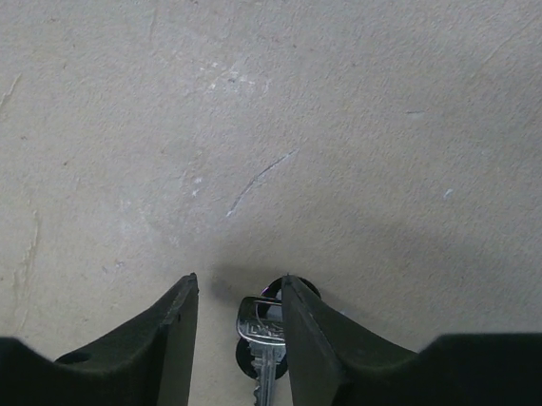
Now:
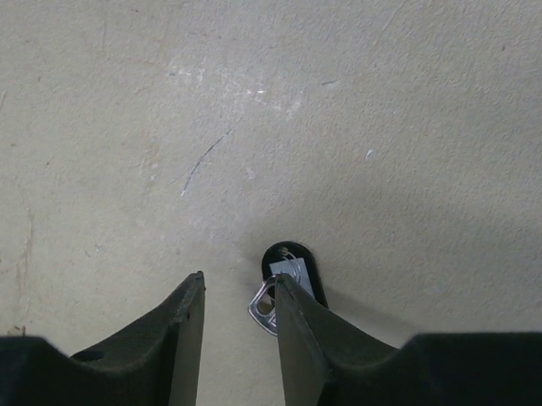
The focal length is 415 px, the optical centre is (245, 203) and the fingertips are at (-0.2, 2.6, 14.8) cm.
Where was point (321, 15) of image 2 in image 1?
[417, 37]
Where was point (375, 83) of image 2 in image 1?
[466, 118]
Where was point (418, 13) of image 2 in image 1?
[526, 49]
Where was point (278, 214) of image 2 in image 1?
[337, 246]
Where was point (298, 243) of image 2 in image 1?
[355, 278]
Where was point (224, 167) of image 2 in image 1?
[282, 190]
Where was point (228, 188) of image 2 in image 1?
[283, 214]
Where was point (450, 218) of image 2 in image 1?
[526, 268]
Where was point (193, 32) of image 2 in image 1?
[263, 36]
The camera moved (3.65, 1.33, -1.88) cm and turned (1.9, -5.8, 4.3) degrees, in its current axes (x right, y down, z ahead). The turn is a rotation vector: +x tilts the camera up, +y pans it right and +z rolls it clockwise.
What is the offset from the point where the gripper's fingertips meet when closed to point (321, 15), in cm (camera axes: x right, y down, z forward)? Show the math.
Same point in image 1: (417, 37)
Lens distortion: small
With the camera's turn undone = (417, 37) rotated by (-1.9, 5.8, -4.3) degrees = (453, 31)
Disparity in x = 453 - 321 = 132 px
Pixels from centre = 453 - 245 = 208 px
Depth = (focal length * move right - pixels from centre * move ahead) / disparity = (415 * 3.65 - 208 * (-1.88)) / 132 = (1514.75 - (-391.04)) / 132 = 1905.79 / 132 = 14.4 cm
Right of the camera = (x - centre x) * depth / focal length = (321 - 245) * 14.4 / 415 = 2.6 cm
Down from the camera = (y - centre y) * depth / focal length = (15 - 203) * 14.4 / 415 = -6.5 cm
Offset = (right, down, depth) - fingertips = (2.6, -6.5, 14.4) - (-0.2, 2.6, 14.8) = (2.8, -9.1, -0.4) cm
Between the fingers? no
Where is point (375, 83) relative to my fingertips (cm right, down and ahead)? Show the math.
Same point in image 1: (466, 118)
Lens distortion: small
With the camera's turn undone = (466, 118) rotated by (-1.9, 5.8, -4.3) degrees = (514, 109)
Disparity in x = 514 - 375 = 139 px
Pixels from centre = 514 - 245 = 269 px
Depth = (focal length * move right - pixels from centre * move ahead) / disparity = (415 * 3.65 - 269 * (-1.88)) / 139 = (1514.75 - (-505.72)) / 139 = 2020.47 / 139 = 14.5 cm
Right of the camera = (x - centre x) * depth / focal length = (375 - 245) * 14.5 / 415 = 4.5 cm
Down from the camera = (y - centre y) * depth / focal length = (83 - 203) * 14.5 / 415 = -4.2 cm
Offset = (right, down, depth) - fingertips = (4.5, -4.2, 14.5) - (-0.2, 2.6, 14.8) = (4.7, -6.8, -0.3) cm
Between the fingers? no
